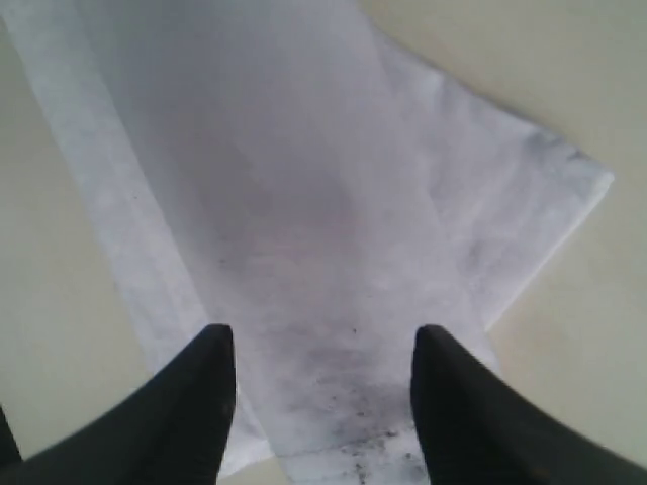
**depth of the spot at pixel (293,325) relative to the spot at pixel (545,105), how much more
Reply in plain English.**
Behind the spot at pixel (545,105), at a greater camera distance, sits the spot at pixel (293,325), by 1.0 in.

**Estimate the real-world distance between the spot at pixel (638,174) and the spot at pixel (375,15). Reply in plain English.**
A straight line from the spot at pixel (638,174) to the spot at pixel (375,15) would be 4.3 in long.

**Quick one: depth of the spot at pixel (258,463)? Reply in plain English.**
The depth of the spot at pixel (258,463) is 7.6 in.

**From the viewpoint of this shot, is the spot at pixel (375,15) under 5 in away? Answer yes or no.**
No

**How far does the spot at pixel (638,174) lie from the point of view of this shot? Reply in plain English.**
The spot at pixel (638,174) lies at roughly 6.0 in from the camera.

**Checking: how far is the spot at pixel (310,262) from my camera right now? Reply in plain English.**
Along the camera's viewing axis, the spot at pixel (310,262) is 7.6 in out.

**is the camera less than 2.8 in away from the spot at pixel (466,204)
Answer yes or no.**
No

